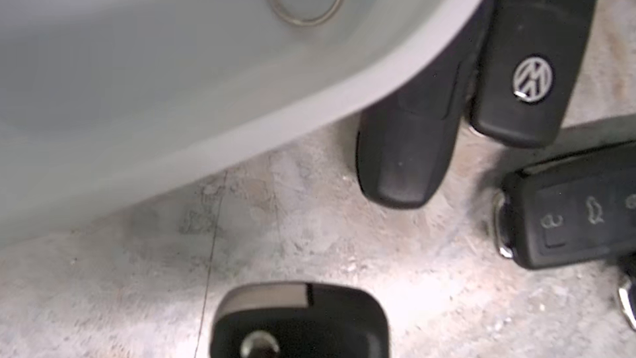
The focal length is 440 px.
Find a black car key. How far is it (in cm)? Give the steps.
Position in the image: (603, 203)
Opposite edges: (587, 152), (607, 257)
Apparent span = sqrt((607 - 587)^2 + (257 - 152)^2) = 107 px
Real span ≈ 3.3 cm
Depth = focal length * real span / apparent span = 440 * 3.3 / 107 = 13.6 cm
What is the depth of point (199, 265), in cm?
15.0
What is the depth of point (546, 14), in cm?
13.3
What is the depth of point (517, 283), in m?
0.16
